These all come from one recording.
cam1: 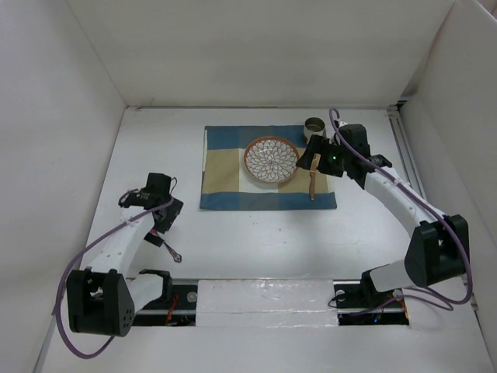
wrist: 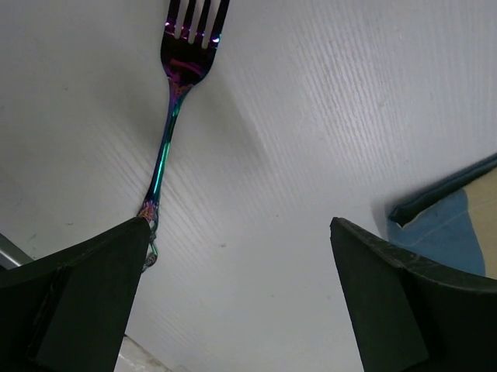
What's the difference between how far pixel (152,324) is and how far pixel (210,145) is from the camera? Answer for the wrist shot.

I'd say 7.3 centimeters.

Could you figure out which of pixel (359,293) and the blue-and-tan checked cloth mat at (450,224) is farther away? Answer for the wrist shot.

The blue-and-tan checked cloth mat at (450,224) is the more distant one.

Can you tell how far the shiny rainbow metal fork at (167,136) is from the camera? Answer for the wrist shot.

Its depth is about 17.0 centimeters.

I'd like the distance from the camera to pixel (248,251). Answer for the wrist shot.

The camera is 22.5 centimeters from pixel (248,251).

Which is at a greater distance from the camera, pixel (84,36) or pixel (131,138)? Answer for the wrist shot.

pixel (131,138)

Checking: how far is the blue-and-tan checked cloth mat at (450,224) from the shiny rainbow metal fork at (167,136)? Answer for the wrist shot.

Looks like 20.8 centimeters.

